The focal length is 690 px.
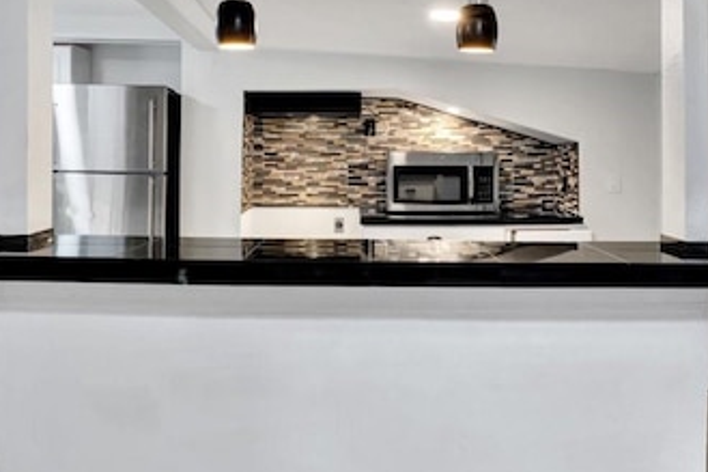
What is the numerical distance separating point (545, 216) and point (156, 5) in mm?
3069

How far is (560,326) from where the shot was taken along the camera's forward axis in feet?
6.38

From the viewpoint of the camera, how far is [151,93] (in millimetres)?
4240

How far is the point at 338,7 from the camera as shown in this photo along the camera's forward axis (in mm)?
3293

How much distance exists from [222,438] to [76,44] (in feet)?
12.2

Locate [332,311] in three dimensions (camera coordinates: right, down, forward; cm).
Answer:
(-6, 20, 197)

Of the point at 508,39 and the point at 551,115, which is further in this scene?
the point at 551,115

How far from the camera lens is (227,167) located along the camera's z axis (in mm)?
4702

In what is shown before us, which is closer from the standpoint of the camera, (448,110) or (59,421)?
(59,421)

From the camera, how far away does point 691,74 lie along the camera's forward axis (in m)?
1.86

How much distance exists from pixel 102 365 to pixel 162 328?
199 mm

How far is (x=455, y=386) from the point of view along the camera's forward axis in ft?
6.50

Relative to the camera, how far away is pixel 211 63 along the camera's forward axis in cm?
466

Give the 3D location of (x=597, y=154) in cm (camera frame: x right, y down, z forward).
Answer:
(172, -58, 481)

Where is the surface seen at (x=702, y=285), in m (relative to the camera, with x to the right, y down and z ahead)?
(0.90, 0.12, 1.80)

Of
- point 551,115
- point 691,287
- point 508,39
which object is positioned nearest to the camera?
point 691,287

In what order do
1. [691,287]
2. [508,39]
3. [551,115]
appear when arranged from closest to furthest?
[691,287]
[508,39]
[551,115]

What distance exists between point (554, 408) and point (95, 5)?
3643 millimetres

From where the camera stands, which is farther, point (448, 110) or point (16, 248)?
point (448, 110)

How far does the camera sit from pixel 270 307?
1966mm

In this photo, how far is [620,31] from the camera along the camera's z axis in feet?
11.6

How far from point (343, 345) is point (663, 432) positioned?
92 cm

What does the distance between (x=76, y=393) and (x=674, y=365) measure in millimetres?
1660
